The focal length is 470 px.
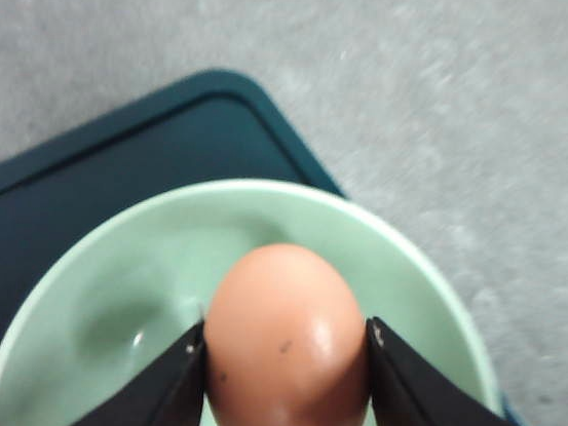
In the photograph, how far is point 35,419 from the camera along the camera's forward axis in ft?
0.435

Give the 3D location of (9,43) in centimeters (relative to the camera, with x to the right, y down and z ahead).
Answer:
(-13.6, -8.4, 23.6)

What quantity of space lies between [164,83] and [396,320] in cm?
16.0

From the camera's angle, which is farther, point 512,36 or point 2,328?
point 512,36

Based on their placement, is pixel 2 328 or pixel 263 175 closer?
pixel 2 328

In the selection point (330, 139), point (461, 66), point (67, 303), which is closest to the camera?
point (67, 303)

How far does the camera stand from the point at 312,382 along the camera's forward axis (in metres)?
0.104

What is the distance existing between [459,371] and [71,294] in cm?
11.8

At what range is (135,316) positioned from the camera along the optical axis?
0.557ft

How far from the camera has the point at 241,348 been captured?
0.352 feet

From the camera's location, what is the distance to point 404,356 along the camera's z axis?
103 millimetres

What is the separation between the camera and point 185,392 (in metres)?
0.099

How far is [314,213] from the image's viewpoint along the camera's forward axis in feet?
0.505

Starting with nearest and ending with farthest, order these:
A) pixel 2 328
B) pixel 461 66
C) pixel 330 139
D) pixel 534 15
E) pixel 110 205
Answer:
1. pixel 2 328
2. pixel 110 205
3. pixel 330 139
4. pixel 461 66
5. pixel 534 15

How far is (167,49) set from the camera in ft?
0.800

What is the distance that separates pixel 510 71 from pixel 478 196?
84 millimetres

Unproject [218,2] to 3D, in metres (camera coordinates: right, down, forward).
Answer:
(-0.036, -0.115, 0.259)

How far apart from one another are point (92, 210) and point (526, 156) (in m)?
0.213

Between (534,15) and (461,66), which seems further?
(534,15)

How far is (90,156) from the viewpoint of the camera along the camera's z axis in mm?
212

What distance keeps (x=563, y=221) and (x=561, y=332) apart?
0.056 meters

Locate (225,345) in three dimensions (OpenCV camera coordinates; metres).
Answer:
(-0.014, 0.031, 0.110)

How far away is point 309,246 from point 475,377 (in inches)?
2.60
